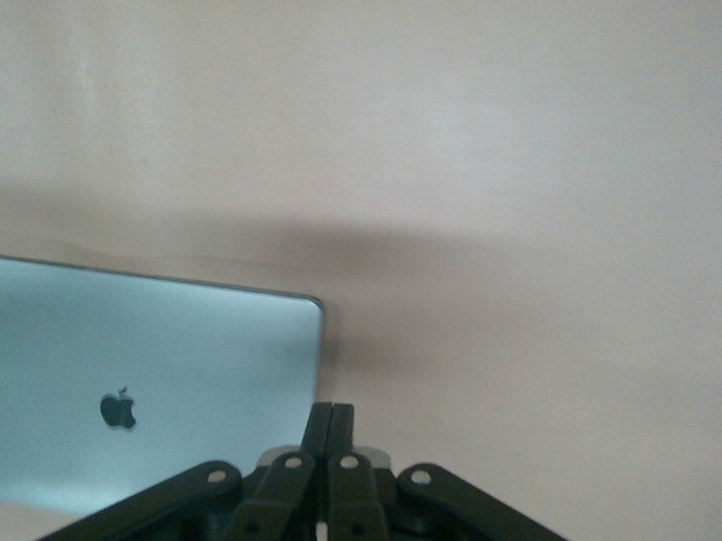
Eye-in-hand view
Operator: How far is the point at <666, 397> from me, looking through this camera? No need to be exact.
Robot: 0.31 m
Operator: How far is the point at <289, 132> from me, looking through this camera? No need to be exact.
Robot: 0.30 m
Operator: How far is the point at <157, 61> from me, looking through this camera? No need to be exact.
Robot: 0.30 m
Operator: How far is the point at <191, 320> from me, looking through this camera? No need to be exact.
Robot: 0.32 m
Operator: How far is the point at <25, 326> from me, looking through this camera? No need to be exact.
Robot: 0.33 m
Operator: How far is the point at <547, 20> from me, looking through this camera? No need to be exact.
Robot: 0.28 m
